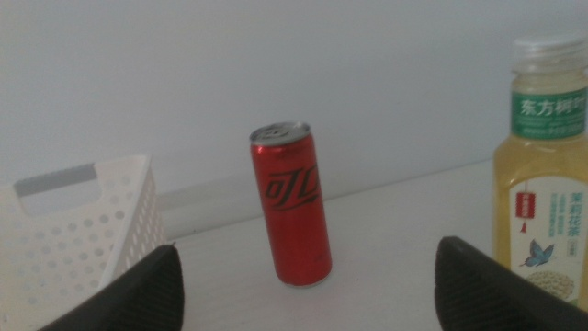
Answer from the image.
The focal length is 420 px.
### If the robot turned its wrist camera as little as possible so that the bottle near <542, 154> just slipped out of view, would it turn right or left?
left

### Starting at the middle of the photo, does the path to the bottle near <542, 154> head away from or towards the left border?
away from

